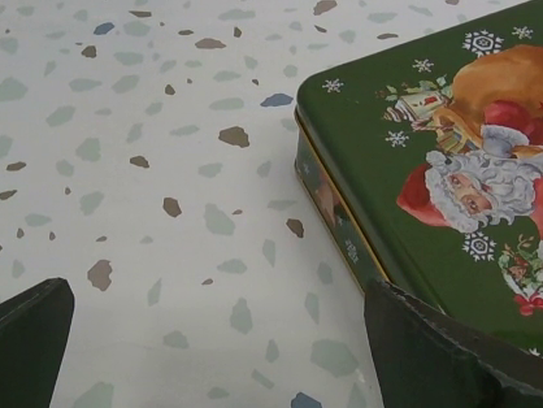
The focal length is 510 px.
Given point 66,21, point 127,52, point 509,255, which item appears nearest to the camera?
point 509,255

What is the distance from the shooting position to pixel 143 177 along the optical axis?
27.5cm

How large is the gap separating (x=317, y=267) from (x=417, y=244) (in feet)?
0.231

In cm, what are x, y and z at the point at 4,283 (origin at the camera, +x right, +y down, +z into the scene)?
(-12.9, 3.9, 23.7)

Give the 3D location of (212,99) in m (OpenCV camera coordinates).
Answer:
(-0.037, -0.064, 0.311)

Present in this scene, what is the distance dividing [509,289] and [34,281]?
20.5 centimetres

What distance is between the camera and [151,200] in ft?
0.872

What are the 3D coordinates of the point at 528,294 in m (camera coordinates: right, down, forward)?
(0.083, 0.029, 0.167)

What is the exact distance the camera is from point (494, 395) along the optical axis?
7.9 cm

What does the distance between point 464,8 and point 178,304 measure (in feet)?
0.948

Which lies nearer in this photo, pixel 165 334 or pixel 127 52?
pixel 165 334

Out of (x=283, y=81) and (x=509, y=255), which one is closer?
(x=509, y=255)

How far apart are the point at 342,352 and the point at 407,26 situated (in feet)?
0.776

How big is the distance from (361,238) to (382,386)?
74 mm

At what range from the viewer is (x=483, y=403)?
0.269 ft

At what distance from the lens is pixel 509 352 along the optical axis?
3.71 inches

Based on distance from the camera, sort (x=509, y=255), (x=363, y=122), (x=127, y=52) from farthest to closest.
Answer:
1. (x=127, y=52)
2. (x=363, y=122)
3. (x=509, y=255)

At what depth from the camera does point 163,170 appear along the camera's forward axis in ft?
0.913

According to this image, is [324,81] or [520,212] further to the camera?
[324,81]

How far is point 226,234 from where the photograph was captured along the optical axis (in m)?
0.253

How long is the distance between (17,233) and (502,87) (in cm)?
24.1

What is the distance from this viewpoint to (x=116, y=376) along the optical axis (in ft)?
0.692

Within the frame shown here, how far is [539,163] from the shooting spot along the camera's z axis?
196mm
